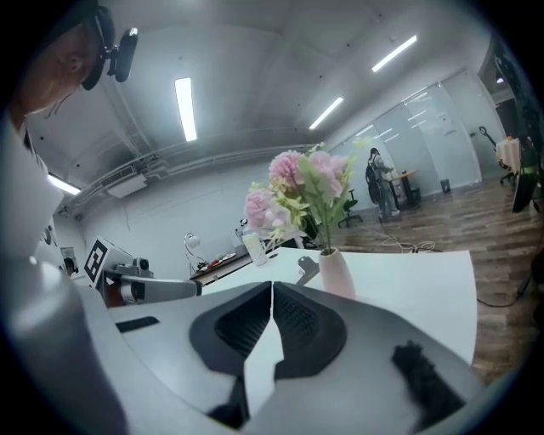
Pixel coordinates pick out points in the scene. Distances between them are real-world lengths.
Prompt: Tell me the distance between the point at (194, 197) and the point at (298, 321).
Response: approximately 11.7 feet

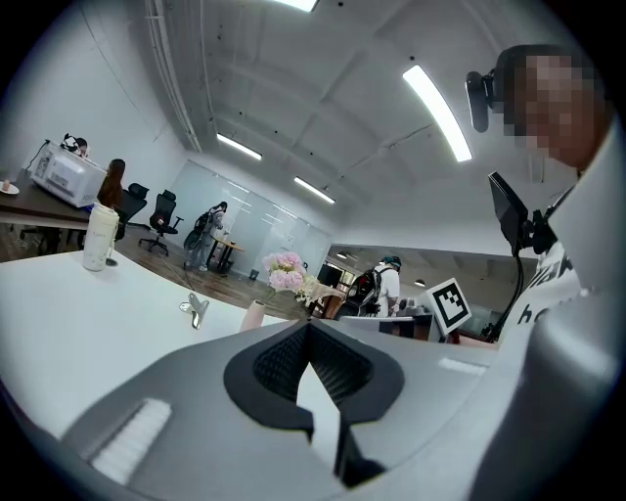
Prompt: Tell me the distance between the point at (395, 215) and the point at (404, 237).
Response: approximately 2.4 feet

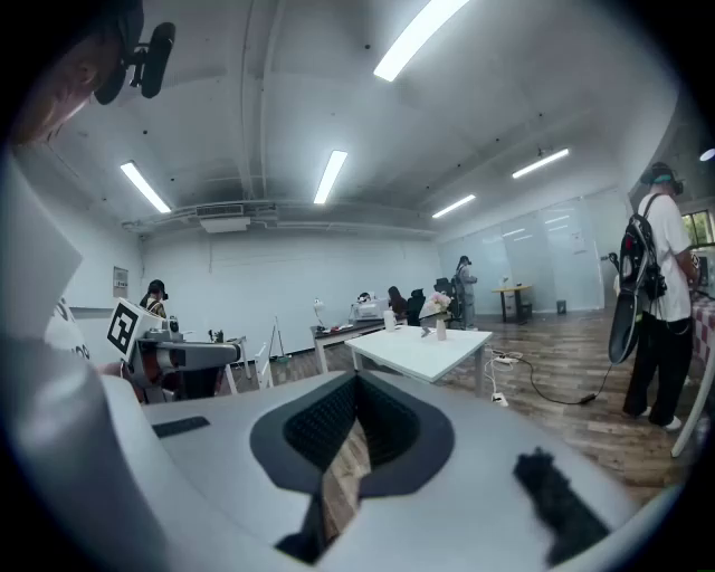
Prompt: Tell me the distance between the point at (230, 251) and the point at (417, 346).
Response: approximately 13.2 feet

